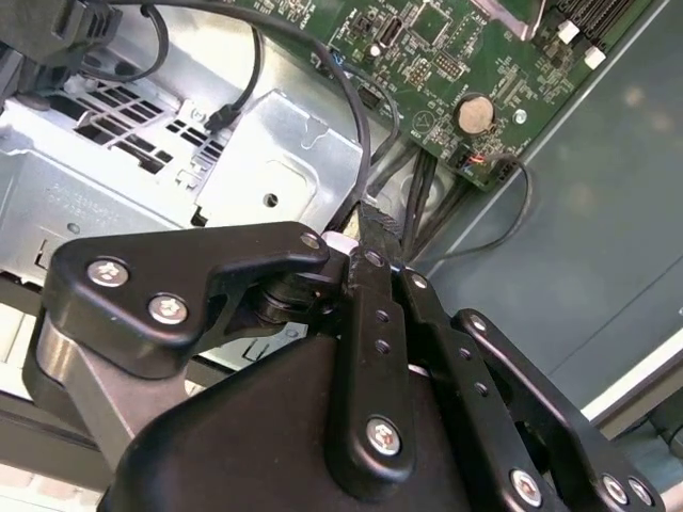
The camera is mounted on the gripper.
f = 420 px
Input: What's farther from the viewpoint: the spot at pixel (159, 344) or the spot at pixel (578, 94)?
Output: the spot at pixel (578, 94)
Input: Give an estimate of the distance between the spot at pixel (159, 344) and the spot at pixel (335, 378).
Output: 3.2 cm
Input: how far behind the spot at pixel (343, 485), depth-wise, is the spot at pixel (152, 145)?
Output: 12.6 cm
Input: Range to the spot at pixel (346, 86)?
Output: 18.3 cm
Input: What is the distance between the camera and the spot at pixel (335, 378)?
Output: 8.0 cm
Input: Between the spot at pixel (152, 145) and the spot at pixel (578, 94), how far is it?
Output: 22.5 cm
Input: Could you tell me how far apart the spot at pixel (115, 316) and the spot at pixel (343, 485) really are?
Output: 4.4 cm
